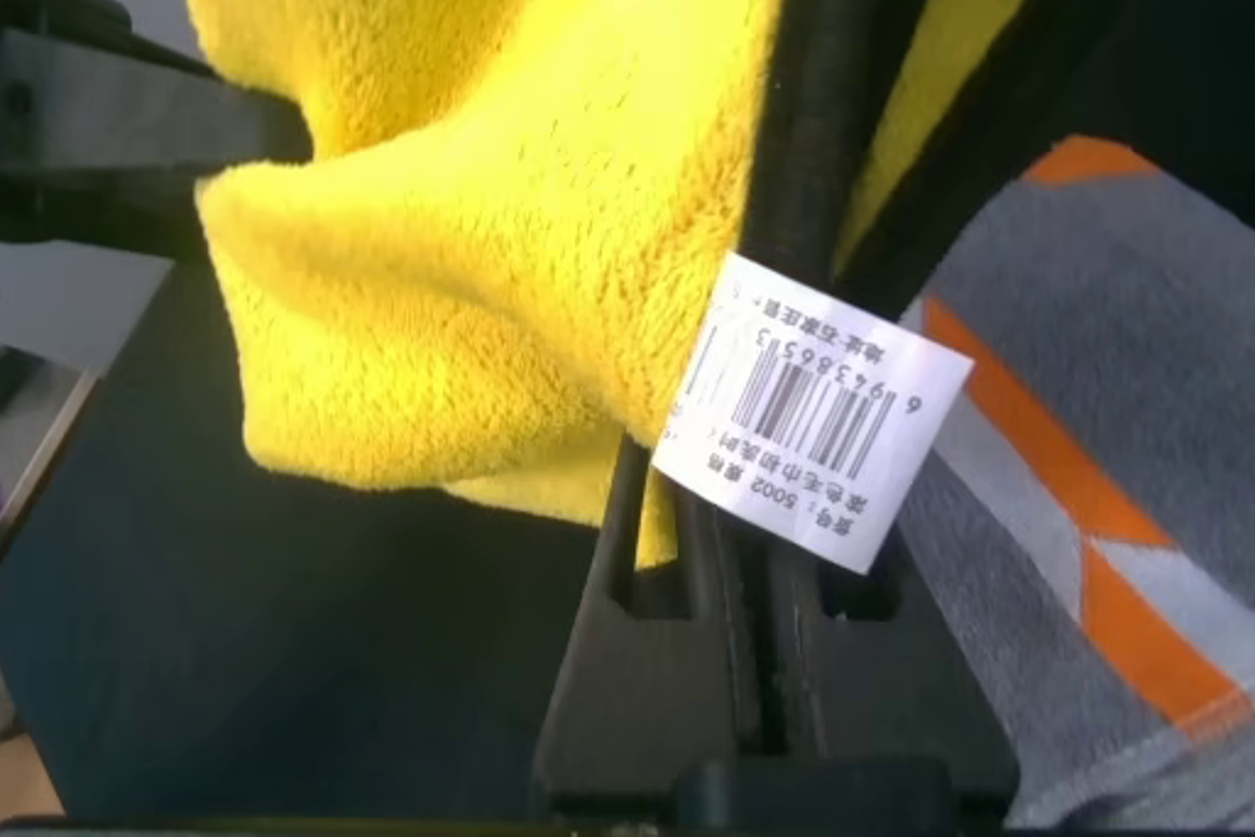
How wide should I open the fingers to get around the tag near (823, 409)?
Looks like 2.5 centimeters.

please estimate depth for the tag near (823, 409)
About 7.7 centimeters.

